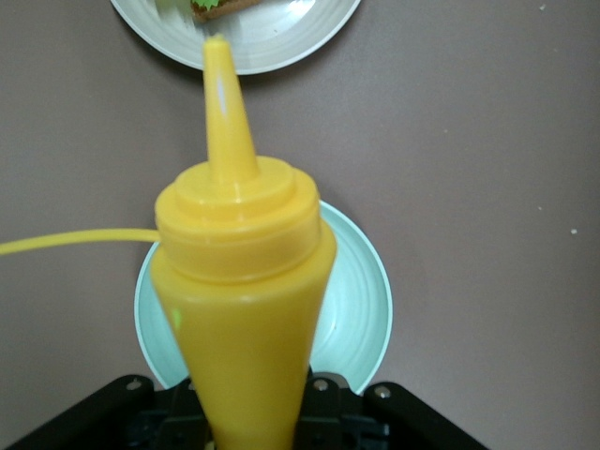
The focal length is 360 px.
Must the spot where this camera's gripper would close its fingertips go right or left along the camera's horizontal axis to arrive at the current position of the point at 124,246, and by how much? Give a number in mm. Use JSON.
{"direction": "left", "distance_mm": 137}

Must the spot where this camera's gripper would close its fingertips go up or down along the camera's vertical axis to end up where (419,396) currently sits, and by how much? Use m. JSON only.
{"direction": "down", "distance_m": 0.091}

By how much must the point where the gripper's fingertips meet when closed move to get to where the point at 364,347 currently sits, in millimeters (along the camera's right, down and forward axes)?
(62, 39, 133)

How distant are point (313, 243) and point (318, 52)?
151 mm

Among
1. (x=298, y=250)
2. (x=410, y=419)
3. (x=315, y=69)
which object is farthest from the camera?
(x=315, y=69)

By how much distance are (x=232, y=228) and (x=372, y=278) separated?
9.19 inches

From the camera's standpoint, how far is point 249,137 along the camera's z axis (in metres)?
0.076

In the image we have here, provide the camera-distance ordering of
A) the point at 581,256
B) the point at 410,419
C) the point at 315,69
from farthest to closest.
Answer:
the point at 581,256 → the point at 315,69 → the point at 410,419

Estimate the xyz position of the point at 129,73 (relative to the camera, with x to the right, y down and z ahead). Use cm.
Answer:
(-13.4, -11.9, 27.9)

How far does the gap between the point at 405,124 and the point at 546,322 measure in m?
0.210

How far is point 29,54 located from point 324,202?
0.835 feet

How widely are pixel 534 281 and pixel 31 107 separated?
0.435 metres

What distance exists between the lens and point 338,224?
27.6 cm

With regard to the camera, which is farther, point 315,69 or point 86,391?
point 86,391

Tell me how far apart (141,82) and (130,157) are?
0.059 m

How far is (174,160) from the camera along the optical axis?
0.948 ft

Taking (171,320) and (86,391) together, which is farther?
(86,391)

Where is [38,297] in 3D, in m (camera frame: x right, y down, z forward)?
(-0.223, 0.060, 0.305)

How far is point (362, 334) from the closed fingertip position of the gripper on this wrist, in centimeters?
15.0

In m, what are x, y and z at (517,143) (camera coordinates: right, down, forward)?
(0.174, -0.067, 0.290)

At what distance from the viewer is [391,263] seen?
303 mm

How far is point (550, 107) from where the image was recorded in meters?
0.286

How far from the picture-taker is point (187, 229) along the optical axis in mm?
68

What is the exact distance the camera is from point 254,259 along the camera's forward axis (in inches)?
2.70

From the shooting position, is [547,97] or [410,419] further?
[547,97]

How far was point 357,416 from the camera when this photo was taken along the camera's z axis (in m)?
0.106

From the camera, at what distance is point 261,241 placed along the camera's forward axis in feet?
0.224
